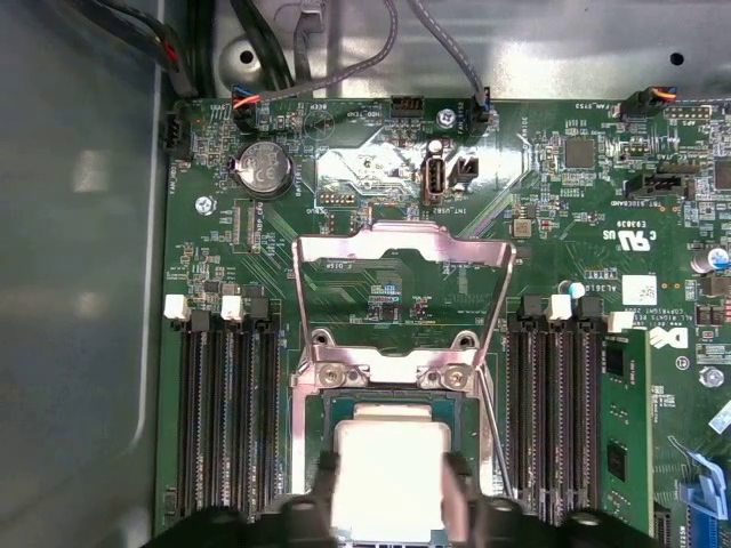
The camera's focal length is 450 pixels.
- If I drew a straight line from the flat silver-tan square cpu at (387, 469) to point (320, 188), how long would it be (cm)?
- 10.8 cm
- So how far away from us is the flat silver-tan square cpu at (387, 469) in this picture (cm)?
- 16.1 cm
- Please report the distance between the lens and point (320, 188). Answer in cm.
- 17.8 cm
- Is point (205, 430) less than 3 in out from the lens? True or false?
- False
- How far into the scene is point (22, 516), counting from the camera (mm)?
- 112 mm
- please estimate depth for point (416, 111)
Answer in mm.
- 176 mm
